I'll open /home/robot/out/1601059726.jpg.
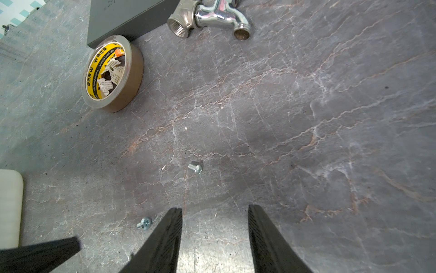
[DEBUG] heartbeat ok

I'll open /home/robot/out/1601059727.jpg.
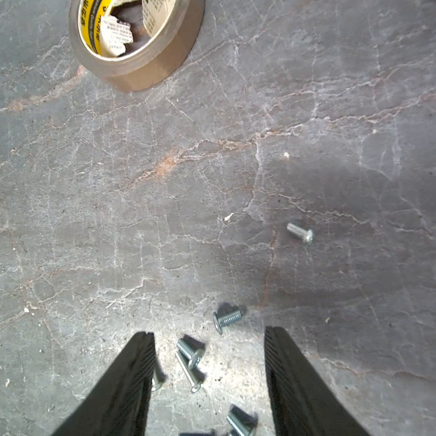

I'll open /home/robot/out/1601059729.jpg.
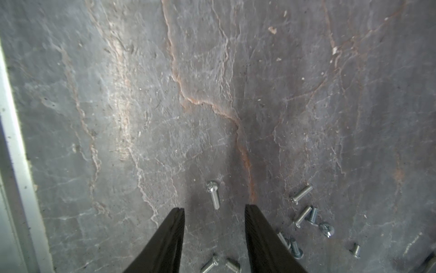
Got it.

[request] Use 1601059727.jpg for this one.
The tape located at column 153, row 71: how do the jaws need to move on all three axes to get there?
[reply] Head 3.9 centimetres to the left, 9.2 centimetres up and 12.4 centimetres forward.
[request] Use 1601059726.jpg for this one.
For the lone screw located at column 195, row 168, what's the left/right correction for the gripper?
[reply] Around 2.0 centimetres to the left.
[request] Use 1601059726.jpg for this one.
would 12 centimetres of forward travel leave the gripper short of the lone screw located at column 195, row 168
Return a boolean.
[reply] False
